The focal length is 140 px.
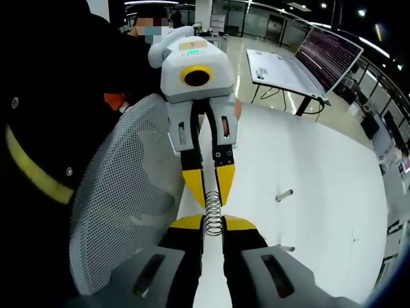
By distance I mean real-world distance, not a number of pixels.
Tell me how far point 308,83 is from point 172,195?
0.536 meters

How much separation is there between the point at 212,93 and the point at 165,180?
215 millimetres

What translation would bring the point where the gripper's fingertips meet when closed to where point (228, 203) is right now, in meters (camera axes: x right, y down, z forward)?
(0.035, 0.038, 0.151)

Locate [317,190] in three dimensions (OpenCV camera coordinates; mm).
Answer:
(302, 94, 289)

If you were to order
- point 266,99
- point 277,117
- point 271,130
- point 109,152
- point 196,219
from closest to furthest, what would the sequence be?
point 196,219, point 109,152, point 271,130, point 277,117, point 266,99

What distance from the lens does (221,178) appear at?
146mm

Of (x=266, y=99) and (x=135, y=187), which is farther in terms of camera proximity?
(x=266, y=99)

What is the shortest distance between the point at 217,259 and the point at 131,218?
0.601 feet

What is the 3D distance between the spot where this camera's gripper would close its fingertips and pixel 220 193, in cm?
3.2

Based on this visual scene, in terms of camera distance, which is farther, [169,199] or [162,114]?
[169,199]

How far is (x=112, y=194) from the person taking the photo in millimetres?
171

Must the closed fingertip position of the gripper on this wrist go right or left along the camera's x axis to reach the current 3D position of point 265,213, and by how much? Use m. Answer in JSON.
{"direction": "right", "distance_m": 0.117}

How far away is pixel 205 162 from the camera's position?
32.9 cm

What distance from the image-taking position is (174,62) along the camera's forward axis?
0.090 metres

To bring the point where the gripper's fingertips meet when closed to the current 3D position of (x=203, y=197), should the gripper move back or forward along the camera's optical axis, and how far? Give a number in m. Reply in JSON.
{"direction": "forward", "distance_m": 0.020}

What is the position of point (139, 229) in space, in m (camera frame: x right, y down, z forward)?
(-0.133, 0.136, 0.205)

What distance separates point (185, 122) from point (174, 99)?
0.029m

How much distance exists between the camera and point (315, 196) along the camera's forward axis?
0.281 m

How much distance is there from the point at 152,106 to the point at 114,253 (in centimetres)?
26.8

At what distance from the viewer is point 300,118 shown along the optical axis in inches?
17.34

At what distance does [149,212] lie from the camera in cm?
23.8

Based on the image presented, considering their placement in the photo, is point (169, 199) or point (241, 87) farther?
point (241, 87)

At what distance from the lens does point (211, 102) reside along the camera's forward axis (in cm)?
15.0

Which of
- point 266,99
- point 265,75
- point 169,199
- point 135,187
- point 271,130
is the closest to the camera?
point 135,187

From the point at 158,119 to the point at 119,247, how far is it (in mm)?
248

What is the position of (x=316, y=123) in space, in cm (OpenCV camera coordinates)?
(44.9, -13.9, 43.5)

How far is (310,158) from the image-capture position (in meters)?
0.343
